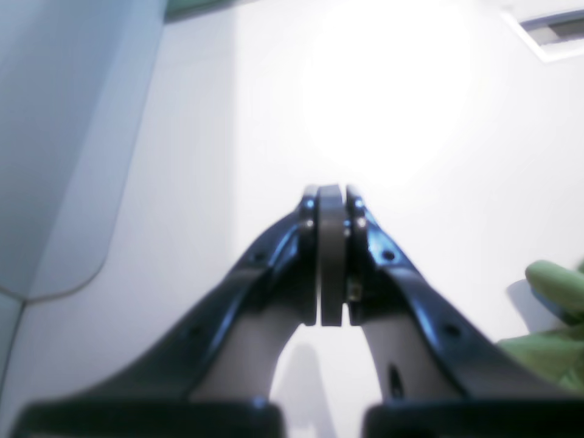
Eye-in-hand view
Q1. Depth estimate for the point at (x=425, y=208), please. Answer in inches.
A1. 9.4 in.

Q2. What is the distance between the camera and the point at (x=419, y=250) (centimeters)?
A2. 22.4 cm.

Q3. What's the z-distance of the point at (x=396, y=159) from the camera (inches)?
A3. 10.7 in.

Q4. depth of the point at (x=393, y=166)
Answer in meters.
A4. 0.269 m.

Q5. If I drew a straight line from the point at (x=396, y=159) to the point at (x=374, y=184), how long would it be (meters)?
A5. 0.031 m.

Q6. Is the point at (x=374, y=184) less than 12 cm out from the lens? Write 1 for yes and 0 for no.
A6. 0

